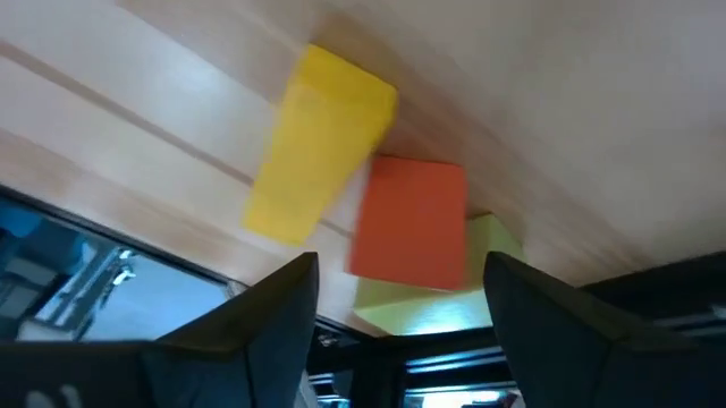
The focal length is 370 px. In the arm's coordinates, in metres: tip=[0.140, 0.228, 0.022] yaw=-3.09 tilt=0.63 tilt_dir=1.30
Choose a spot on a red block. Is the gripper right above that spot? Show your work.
Red block: at (411, 222)
Going straight down, the gripper lands at: (402, 269)
Error right in the image ≈ 0.000 m
Error up in the image ≈ 0.008 m
Image right, in the arm's axes = (cos(yaw), sin(yaw)) = (cos(-3.09), sin(-3.09)) = (-0.999, -0.052)
Image up, in the arm's axes = (-sin(yaw), cos(yaw)) = (0.052, -0.999)
Move = error right × image right + error up × image up = 0.000 × (-0.999, -0.052) + 0.008 × (0.052, -0.999) = (0.000, -0.008) m
Goal = tip + move = (0.140, 0.228) + (0.000, -0.008) = (0.140, 0.220) m
Distance to move = √(0.000² + (-0.008)²) = 0.008 m
Lined up (within 0.02 m)? 0.008 < 0.02, so yes
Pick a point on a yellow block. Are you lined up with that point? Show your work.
Yellow block: at (320, 143)
Going straight down, the gripper lands at: (402, 269)
Error right in the image ≈ -0.028 m
Error up in the image ≈ 0.028 m
Image right, in the arm's axes = (cos(yaw), sin(yaw)) = (cos(-3.09), sin(-3.09)) = (-0.999, -0.052)
Image up, in the arm's axes = (-sin(yaw), cos(yaw)) = (0.052, -0.999)
Move = error right × image right + error up × image up = -0.028 × (-0.999, -0.052) + 0.028 × (0.052, -0.999) = (0.029, -0.027) m
Goal = tip + move = (0.140, 0.228) + (0.029, -0.027) = (0.169, 0.201) m
Distance to move = √(0.029² + (-0.027)²) = 0.040 m
Lined up (within 0.02 m)? 0.040 ≥ 0.02, so no
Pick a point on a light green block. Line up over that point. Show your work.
Light green block: at (497, 243)
Going straight down, the gripper lands at: (402, 269)
Error right in the image ≈ 0.032 m
Error up in the image ≈ -0.016 m, ignoring height (the point only appears above the landing spot because of the viewpoint)
Image right, in the arm's axes = (cos(yaw), sin(yaw)) = (cos(-3.09), sin(-3.09)) = (-0.999, -0.052)
Image up, in the arm's axes = (-sin(yaw), cos(yaw)) = (0.052, -0.999)
Move = error right × image right + error up × image up = 0.032 × (-0.999, -0.052) + (-0.016) × (0.052, -0.999) = (-0.033, 0.014) m
Goal = tip + move = (0.140, 0.228) + (-0.033, 0.014) = (0.107, 0.242) m
Distance to move = √((-0.033)² + 0.014²) = 0.036 m
Lined up already (within 0.02 m)? 0.036 ≥ 0.02, so no
